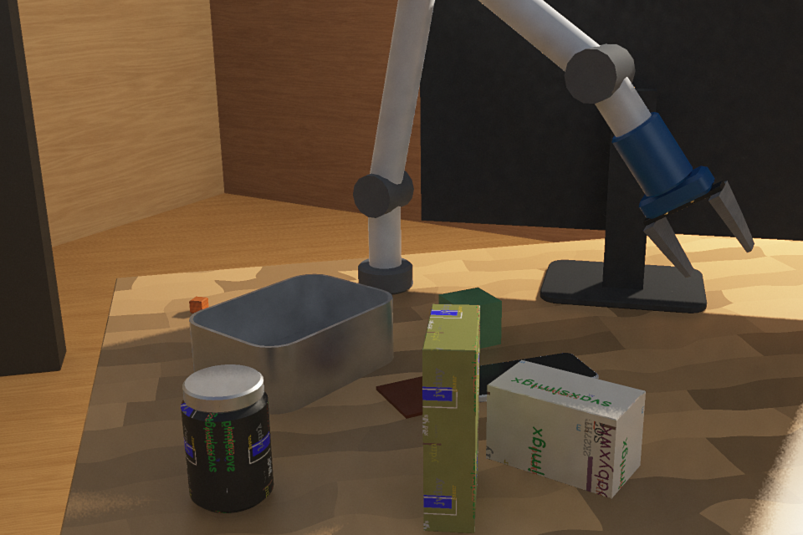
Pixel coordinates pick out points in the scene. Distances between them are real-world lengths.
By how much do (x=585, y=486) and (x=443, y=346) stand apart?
210 mm

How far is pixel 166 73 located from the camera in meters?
4.349

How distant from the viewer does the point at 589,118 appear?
1246 millimetres

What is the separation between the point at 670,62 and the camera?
1199mm

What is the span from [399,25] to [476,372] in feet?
1.987

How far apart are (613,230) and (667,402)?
34.3 centimetres

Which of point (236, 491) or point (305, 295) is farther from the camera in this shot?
point (305, 295)

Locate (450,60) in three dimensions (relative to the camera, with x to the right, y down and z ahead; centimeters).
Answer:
(6.7, -28.3, 126.8)

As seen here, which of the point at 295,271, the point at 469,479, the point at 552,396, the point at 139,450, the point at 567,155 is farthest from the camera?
the point at 295,271

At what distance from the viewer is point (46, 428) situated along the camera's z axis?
240.6 cm

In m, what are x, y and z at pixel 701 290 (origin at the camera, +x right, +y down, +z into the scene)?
(0.409, 0.031, 1.267)

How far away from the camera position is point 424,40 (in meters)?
1.186

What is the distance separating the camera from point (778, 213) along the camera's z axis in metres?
1.224

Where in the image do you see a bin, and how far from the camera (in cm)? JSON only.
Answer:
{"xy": [293, 320], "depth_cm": 115.7}

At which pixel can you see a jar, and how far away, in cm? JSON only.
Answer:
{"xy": [227, 438], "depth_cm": 76.2}

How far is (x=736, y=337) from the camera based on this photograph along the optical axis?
113.7 cm

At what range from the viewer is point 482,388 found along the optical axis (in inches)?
39.14

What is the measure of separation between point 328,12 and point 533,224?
3104 millimetres
